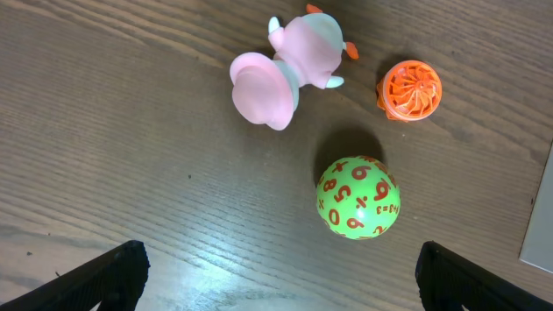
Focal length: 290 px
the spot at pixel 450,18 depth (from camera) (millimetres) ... 271
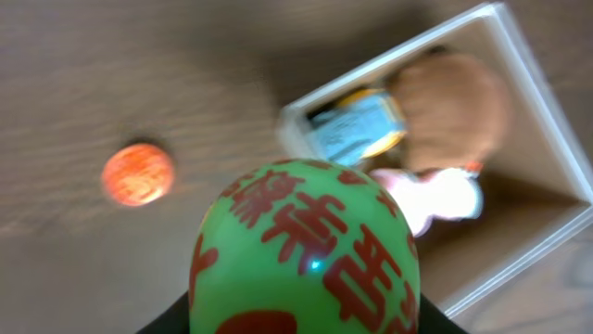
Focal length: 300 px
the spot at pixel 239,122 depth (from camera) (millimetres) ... 305
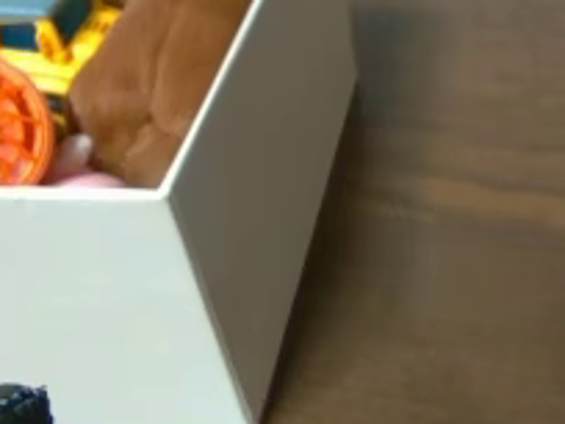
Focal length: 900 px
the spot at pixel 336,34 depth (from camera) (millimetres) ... 366
